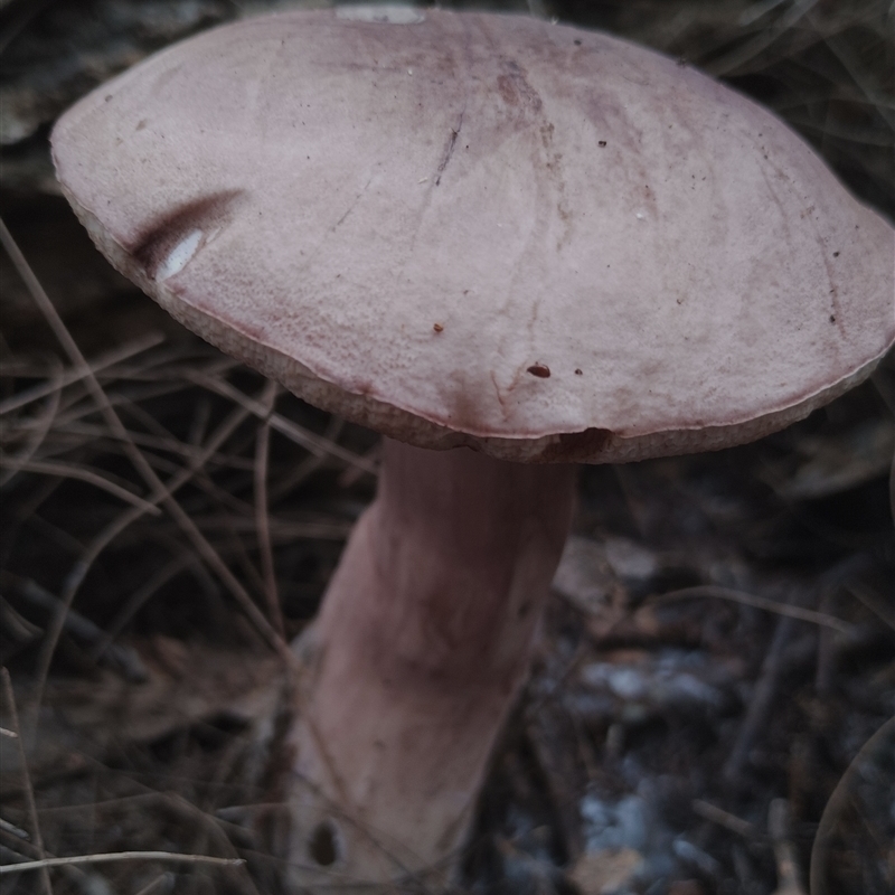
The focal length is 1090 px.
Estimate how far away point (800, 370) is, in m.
0.111
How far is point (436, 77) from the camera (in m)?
0.117
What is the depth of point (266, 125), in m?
0.112
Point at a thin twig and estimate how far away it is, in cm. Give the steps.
Pixel: (264, 514)
Edges: (269, 382), (280, 634)
Span in the image = sqrt((280 - 269)**2 + (634 - 382)**2) = 252 px
Physical span ~ 4.0 cm
Distance from the camera = focal length * physical span / span in the image = 1090 * 4.0 / 252 = 17.3 cm
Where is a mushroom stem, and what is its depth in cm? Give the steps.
Pixel: (421, 661)
Edges: (344, 883), (488, 457)
Span in the image = sqrt((488 - 344)**2 + (883 - 457)**2) = 450 px
Physical span ~ 6.1 cm
Distance from the camera = focal length * physical span / span in the image = 1090 * 6.1 / 450 = 14.8 cm
